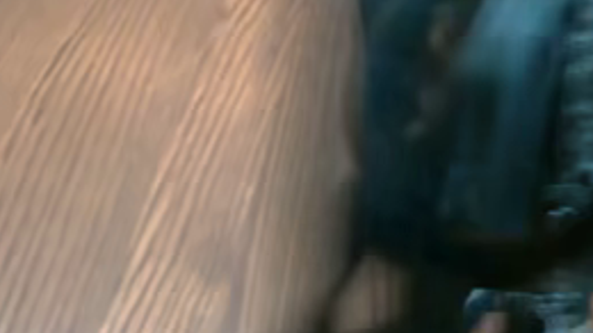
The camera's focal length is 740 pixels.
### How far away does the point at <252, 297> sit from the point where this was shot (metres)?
0.48

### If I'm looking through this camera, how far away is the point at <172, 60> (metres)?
0.63

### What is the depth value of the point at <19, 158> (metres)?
0.55

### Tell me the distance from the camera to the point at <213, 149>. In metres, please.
0.56

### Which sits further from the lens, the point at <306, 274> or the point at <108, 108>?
point at <108, 108>

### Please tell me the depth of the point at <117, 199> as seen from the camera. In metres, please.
0.53

